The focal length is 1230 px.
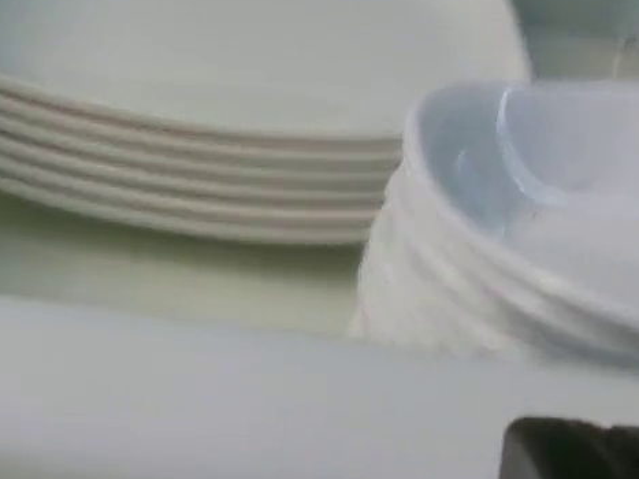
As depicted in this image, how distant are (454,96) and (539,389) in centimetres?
18.0

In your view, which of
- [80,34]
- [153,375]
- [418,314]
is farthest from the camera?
[80,34]

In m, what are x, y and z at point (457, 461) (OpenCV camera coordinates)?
(0.017, 0.027, 0.159)

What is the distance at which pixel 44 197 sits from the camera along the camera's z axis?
0.43 meters

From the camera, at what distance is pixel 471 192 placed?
1.110 feet

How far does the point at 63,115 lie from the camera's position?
1.362ft

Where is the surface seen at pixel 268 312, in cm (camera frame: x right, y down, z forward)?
(-1.7, 2.5, 42.3)

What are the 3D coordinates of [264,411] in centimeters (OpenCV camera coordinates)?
(-0.7, 2.2, 16.1)

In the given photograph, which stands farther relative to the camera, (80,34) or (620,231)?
(80,34)

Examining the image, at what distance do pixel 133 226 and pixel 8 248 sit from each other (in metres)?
0.05

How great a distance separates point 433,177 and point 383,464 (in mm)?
163

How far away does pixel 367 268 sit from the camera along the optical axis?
33.9cm

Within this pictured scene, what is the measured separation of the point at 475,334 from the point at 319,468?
15.2cm

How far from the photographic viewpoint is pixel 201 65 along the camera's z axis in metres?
0.49

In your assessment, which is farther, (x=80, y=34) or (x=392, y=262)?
(x=80, y=34)

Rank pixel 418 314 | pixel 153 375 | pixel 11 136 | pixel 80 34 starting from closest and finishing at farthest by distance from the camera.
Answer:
pixel 153 375
pixel 418 314
pixel 11 136
pixel 80 34

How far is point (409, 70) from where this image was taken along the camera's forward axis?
49.3 centimetres

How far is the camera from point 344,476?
6.08 inches

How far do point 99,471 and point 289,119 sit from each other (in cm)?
32.2

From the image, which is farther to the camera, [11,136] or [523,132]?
[11,136]

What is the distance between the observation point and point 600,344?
0.945 feet

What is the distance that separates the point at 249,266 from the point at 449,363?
0.27m

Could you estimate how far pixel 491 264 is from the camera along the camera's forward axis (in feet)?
0.97
